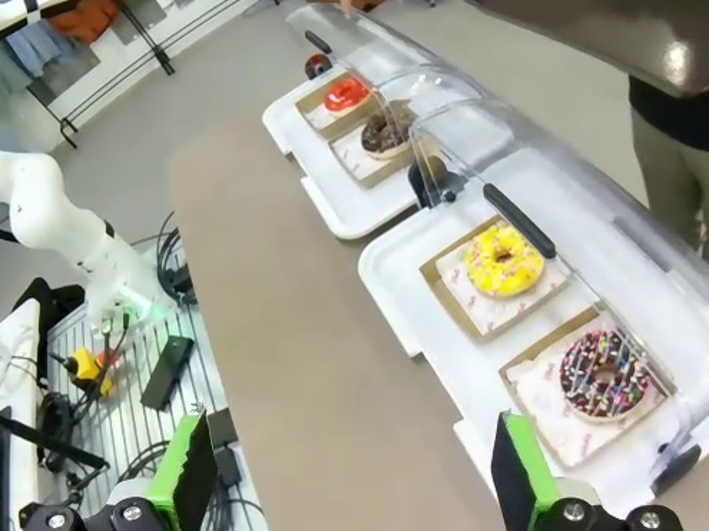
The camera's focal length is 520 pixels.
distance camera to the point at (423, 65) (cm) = 65
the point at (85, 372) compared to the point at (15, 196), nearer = point at (15, 196)
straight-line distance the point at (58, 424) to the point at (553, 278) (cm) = 97
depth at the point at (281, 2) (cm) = 373
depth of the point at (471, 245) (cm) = 62
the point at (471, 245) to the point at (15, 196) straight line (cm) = 76
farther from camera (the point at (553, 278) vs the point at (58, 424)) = point at (58, 424)
